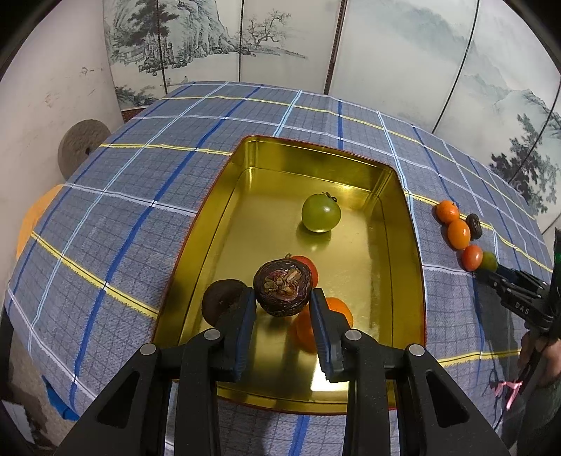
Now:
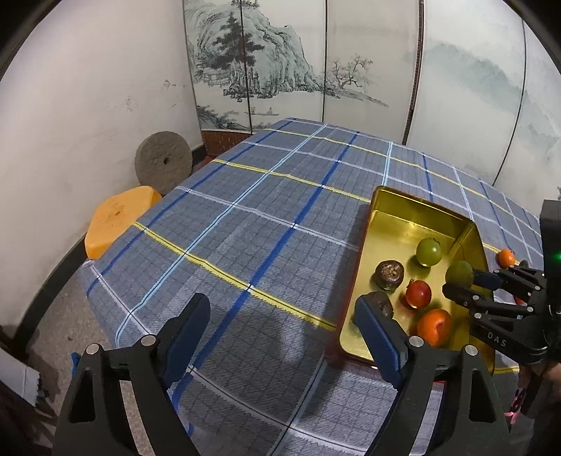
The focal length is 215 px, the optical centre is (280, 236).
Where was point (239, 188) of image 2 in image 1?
[112, 171]
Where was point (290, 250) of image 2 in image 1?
[144, 234]
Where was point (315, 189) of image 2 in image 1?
[186, 155]
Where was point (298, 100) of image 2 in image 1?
[213, 64]
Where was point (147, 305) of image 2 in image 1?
[40, 317]
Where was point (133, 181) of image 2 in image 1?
[60, 178]
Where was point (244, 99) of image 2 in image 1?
[159, 72]
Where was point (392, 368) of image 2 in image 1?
on the gripper
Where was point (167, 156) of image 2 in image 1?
[88, 146]
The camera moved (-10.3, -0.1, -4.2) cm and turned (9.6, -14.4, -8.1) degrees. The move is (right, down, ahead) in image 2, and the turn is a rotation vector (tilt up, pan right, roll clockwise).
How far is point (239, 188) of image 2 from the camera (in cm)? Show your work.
Match in image 1: (112, 171)
Lens distortion: too large to triangulate
Depth by eye ≈ 35.6 cm
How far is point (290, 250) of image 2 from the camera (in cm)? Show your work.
Match in image 1: (144, 234)
Lens distortion: too large to triangulate
Depth by eye ≈ 26.3 cm
